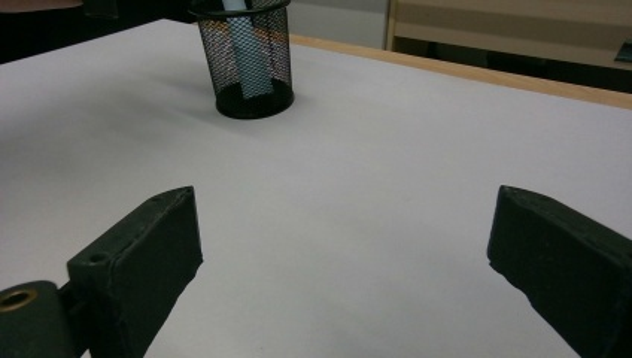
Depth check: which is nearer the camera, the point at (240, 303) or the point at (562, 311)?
The point at (562, 311).
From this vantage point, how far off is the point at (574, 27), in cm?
107.6 centimeters.
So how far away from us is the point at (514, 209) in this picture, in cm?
8.3 centimeters.
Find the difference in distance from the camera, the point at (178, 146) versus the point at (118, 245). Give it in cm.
22.6 centimeters.
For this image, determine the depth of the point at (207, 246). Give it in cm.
20.1 centimeters.
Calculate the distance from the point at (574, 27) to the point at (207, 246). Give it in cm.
139.6 centimeters.
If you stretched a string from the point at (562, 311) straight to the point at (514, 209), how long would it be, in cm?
2.5 centimeters.
